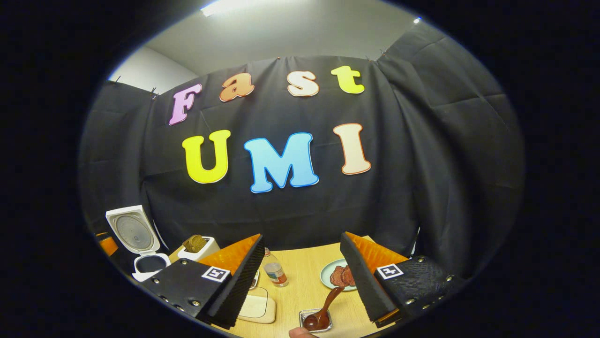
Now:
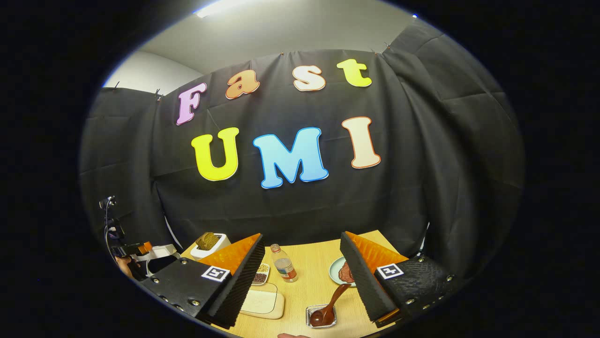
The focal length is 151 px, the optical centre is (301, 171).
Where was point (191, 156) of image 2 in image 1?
[181, 157]
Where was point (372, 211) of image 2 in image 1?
[362, 217]
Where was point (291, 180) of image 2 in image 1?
[281, 185]
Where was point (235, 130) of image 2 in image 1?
[227, 133]
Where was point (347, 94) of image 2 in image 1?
[339, 100]
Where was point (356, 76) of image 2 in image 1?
[349, 83]
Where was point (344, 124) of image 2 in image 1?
[335, 130]
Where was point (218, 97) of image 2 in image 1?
[212, 99]
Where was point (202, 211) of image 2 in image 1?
[190, 214]
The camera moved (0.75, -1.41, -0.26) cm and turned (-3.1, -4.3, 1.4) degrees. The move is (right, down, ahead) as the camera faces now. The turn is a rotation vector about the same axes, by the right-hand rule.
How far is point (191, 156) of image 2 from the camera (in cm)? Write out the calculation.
Same point in image 1: (181, 157)
Lens distortion: too large to triangulate
Estimated depth ≈ 77.4 cm
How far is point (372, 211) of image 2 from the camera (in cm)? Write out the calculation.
Same point in image 1: (362, 217)
Lens distortion: too large to triangulate
Estimated depth ≈ 78.0 cm
